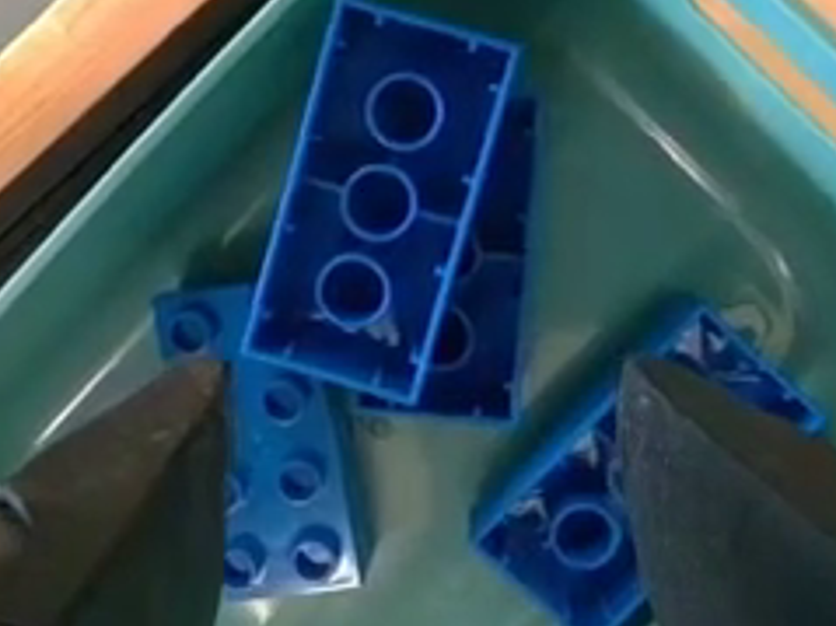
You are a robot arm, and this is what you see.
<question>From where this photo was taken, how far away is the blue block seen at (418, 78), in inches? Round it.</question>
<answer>8 inches</answer>
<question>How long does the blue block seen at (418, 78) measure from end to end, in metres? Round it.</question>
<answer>0.06 metres</answer>
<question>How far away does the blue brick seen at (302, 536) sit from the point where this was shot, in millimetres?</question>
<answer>225 millimetres</answer>
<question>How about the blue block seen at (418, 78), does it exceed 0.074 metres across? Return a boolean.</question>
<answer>false</answer>
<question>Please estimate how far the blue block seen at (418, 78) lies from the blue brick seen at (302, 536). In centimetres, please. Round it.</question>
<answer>10 centimetres</answer>
